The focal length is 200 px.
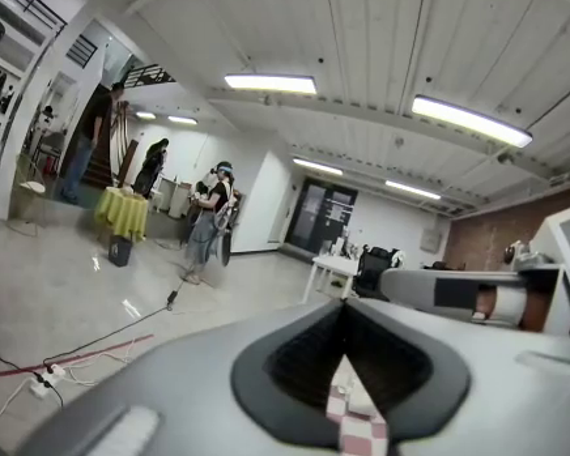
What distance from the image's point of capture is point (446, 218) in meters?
3.753

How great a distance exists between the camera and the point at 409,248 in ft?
13.325

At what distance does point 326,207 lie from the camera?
4861mm

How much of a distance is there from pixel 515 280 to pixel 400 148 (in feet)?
11.489

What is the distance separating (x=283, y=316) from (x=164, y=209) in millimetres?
5182

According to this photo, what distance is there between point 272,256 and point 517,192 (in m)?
5.527

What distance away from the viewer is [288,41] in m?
1.577

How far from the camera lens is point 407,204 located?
4131 millimetres

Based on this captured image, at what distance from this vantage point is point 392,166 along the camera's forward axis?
3.539 meters

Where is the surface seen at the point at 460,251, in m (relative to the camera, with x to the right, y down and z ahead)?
(3.978, 0.674, 3.388)

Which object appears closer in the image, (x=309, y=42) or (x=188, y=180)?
(x=309, y=42)

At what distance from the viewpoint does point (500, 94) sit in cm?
85.5

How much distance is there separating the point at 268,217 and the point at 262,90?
300.2 centimetres

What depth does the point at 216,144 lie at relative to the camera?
4.577 meters

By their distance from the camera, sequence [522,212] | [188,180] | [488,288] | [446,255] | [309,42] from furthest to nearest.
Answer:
[188,180] > [446,255] > [522,212] > [309,42] > [488,288]

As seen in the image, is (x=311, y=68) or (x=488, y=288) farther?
(x=311, y=68)

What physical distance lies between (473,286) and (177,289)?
2678 mm

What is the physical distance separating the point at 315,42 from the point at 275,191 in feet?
11.700

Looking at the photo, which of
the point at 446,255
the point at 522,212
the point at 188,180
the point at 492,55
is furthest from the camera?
the point at 188,180

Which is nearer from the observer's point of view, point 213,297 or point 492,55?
point 492,55

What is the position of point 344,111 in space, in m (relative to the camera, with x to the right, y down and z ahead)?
(0.729, -1.555, 2.252)

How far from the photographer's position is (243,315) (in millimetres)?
2247

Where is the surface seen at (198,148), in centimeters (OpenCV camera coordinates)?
(-224.1, -191.2, 471.0)
